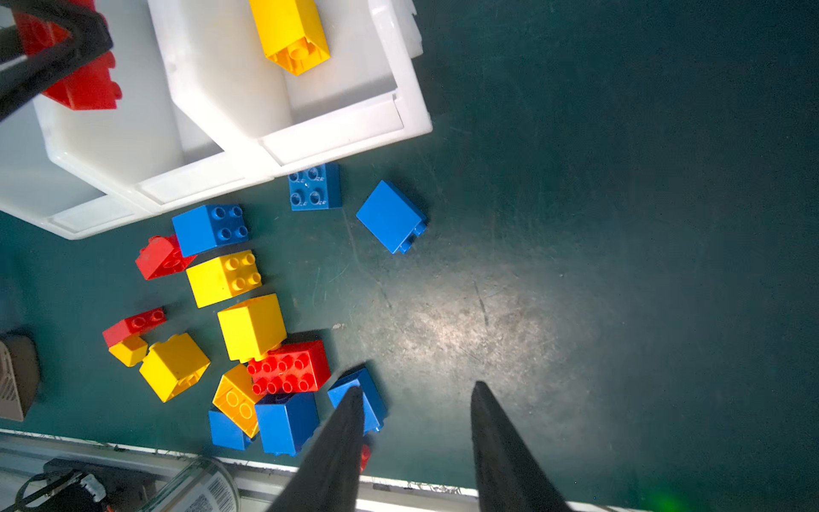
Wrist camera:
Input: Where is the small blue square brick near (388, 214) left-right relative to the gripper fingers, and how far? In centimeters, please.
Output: left 1.3 centimeters
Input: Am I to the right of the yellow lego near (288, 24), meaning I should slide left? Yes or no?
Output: yes
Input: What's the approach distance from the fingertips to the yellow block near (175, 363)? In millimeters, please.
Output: ~126 millimeters
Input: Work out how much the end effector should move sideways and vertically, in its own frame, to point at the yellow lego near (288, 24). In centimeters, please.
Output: left 7.6 centimeters; up 11.9 centimeters
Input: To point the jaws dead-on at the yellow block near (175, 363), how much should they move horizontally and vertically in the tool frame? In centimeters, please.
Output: left 21.3 centimeters; down 12.7 centimeters
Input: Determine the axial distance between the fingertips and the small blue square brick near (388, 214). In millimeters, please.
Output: ~124 millimeters
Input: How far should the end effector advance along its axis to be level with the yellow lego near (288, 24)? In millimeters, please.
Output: ~160 millimeters
